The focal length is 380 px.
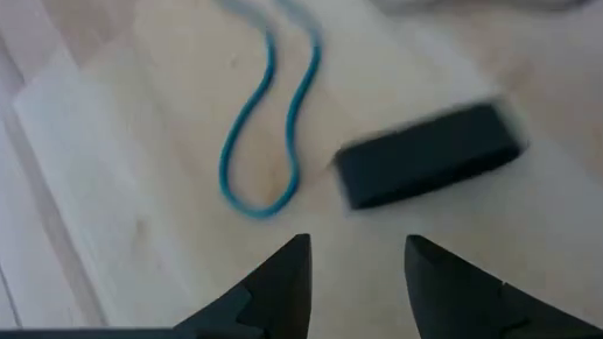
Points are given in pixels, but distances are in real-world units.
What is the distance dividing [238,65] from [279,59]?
19 millimetres

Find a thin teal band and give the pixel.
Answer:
(292, 136)

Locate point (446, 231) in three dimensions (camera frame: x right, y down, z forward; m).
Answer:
(0.048, 0.020, 0.121)

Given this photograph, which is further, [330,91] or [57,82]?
[57,82]

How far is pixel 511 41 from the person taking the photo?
12.5 cm

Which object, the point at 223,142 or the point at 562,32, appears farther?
the point at 223,142

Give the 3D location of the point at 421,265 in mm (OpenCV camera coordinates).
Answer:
(29, 23, 88)

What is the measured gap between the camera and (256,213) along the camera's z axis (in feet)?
0.48

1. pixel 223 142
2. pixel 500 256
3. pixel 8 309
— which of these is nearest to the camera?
pixel 500 256

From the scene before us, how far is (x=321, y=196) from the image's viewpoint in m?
0.14

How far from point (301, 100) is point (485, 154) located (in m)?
0.07

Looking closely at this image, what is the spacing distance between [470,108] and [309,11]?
0.08m

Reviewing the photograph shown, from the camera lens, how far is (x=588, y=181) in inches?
4.27

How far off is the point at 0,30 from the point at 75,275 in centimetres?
15.2

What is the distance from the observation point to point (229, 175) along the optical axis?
154 millimetres

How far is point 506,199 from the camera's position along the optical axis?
11.6cm

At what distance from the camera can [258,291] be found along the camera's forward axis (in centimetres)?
7.0

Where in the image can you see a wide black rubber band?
(429, 156)

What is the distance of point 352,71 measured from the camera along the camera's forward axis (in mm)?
144
